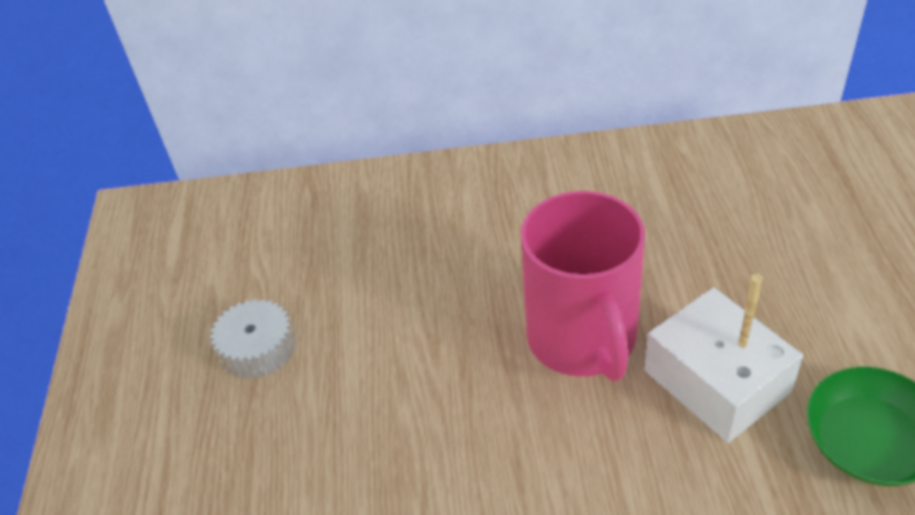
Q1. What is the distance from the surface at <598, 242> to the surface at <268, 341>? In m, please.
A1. About 0.24 m.

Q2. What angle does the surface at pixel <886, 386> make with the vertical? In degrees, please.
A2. About 32°.

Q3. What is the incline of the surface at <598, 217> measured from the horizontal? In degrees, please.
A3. About 90°.

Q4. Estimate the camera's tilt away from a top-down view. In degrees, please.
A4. About 44°.

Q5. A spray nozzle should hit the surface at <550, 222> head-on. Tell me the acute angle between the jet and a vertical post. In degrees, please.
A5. About 90°.

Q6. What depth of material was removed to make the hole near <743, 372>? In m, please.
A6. About 0.01 m.

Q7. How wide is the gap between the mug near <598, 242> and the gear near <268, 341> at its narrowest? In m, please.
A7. About 0.17 m.

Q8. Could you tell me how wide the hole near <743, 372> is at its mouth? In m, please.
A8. About 0.01 m.

